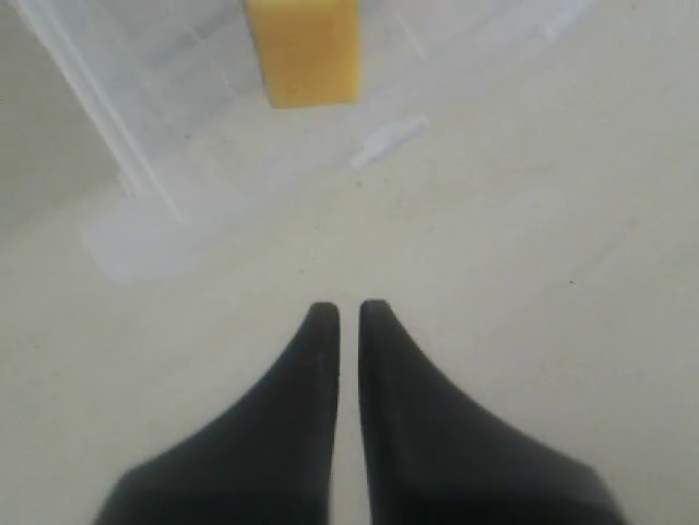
Depth of the spot at [543, 294] from the viewer? Use cm. No need to be exact. Tell me briefly. Answer: Maybe 32 cm.
Depth of the spot at [145, 333] from the viewer? Use cm. No need to be exact. Tell me briefly. Answer: Maybe 34 cm.
Depth of the spot at [32, 447] from the viewer? Use cm. No need to be exact. Tell me briefly. Answer: Maybe 33 cm.
Depth of the spot at [651, 498] from the viewer? Use cm. No need to be exact. Tell me briefly. Answer: Maybe 29 cm.
Depth of the spot at [473, 200] from the viewer? Use cm. No need to be exact. Tell me briefly. Answer: Maybe 34 cm.
Depth of the spot at [26, 386] from the viewer? Use cm. No need to be exact. Tell me briefly. Answer: Maybe 34 cm.
What's the z-distance of the spot at [353, 477] from the camera? Use cm. No need to be exact. Tell me briefly. Answer: Roughly 31 cm.
